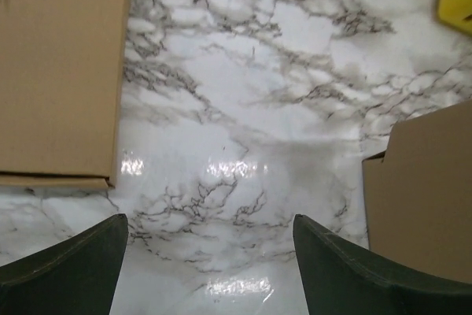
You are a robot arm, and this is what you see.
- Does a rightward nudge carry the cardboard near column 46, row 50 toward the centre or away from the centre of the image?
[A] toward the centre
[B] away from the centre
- A
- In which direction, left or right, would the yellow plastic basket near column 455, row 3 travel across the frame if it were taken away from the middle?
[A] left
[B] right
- B
